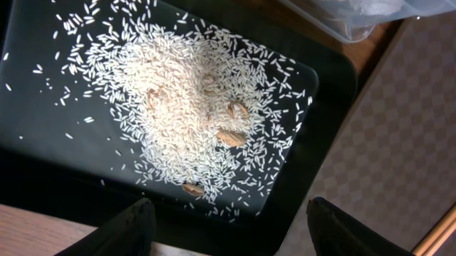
distance, fingertips to the black tray @ (60, 192) (centimeters) = 16.4
